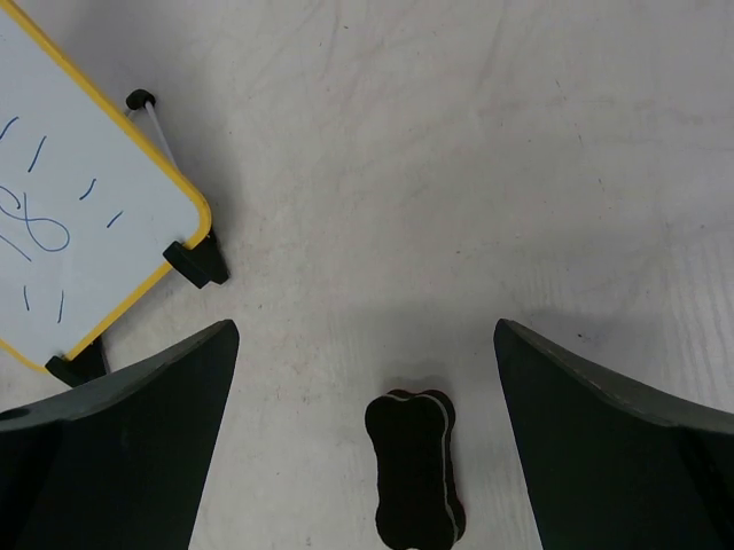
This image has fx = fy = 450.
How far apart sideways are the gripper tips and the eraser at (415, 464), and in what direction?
Looks like 2.3 centimeters to the right.
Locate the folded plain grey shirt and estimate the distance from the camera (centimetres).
I don't see a folded plain grey shirt.
